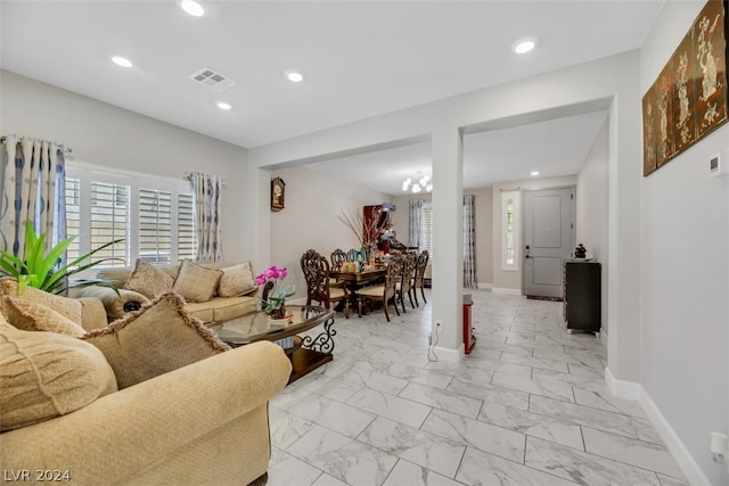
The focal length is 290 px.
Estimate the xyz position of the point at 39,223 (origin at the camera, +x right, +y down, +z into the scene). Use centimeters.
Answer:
(-294, -18, 261)

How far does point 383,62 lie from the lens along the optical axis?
2.33 metres

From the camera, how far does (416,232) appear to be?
317 inches

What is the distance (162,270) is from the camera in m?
3.32

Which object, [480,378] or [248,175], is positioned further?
[248,175]

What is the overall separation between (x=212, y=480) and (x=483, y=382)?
6.86ft

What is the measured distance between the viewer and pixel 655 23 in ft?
6.09

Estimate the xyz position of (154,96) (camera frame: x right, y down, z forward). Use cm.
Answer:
(-211, -148, 291)

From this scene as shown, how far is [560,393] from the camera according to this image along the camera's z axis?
2.21 m

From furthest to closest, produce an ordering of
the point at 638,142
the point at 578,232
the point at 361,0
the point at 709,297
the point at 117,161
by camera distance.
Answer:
the point at 578,232, the point at 117,161, the point at 638,142, the point at 361,0, the point at 709,297

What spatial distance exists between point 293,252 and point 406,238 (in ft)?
12.8

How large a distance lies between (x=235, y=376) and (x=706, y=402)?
200cm

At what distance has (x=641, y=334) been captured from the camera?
2049 mm

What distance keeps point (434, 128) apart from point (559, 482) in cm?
276

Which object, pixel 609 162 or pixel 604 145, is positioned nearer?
pixel 609 162

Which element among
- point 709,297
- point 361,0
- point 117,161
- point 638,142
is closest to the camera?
point 709,297

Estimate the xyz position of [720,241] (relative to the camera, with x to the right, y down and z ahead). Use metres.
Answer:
(1.50, 0.00, 1.22)

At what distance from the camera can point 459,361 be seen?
278 cm

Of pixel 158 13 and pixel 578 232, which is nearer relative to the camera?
pixel 158 13

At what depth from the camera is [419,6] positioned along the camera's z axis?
1.79 metres

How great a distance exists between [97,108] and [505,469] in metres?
4.61

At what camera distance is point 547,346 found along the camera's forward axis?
3207 mm

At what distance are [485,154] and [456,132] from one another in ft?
6.67
